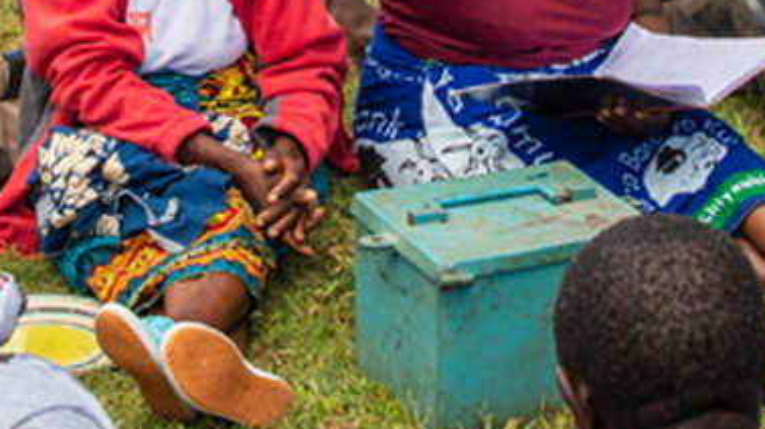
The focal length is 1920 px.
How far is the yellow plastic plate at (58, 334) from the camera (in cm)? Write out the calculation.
Opposite edges: (0, 354), (105, 354)
Actual size ≈ 25.0 cm
Size in the image = 105 − 0 = 105 px
Depth = focal length × actual size / size in the image = 1920 × 25.0 / 105 = 457.1 cm
